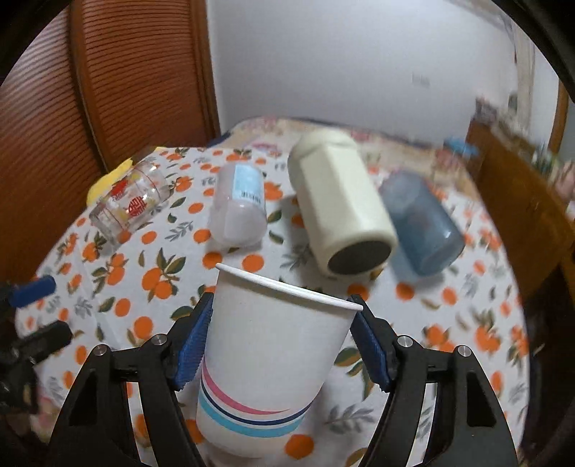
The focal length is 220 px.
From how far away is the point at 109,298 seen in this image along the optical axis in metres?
0.174

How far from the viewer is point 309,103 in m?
1.773

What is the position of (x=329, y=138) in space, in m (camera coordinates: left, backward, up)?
(-0.048, -0.203, 0.100)

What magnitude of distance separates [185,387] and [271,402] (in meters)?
0.092

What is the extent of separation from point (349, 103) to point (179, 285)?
207.4cm

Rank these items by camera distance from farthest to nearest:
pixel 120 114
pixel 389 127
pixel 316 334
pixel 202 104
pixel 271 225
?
pixel 389 127, pixel 202 104, pixel 120 114, pixel 271 225, pixel 316 334

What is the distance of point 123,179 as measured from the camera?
21.9cm

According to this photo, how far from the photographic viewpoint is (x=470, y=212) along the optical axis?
26.3 cm

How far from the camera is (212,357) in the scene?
0.289 ft

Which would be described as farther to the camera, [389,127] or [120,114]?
[389,127]

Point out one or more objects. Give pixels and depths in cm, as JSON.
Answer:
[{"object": "paper cup", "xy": [272, 345], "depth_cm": 8.0}]

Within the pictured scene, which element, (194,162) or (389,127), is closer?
(194,162)

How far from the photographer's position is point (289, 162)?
0.760ft

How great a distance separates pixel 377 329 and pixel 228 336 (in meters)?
0.063

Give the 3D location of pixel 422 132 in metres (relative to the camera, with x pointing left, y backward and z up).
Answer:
(-1.342, -1.606, 1.010)

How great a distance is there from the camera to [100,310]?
163mm

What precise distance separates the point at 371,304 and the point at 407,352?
0.118 m

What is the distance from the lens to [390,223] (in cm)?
15.5
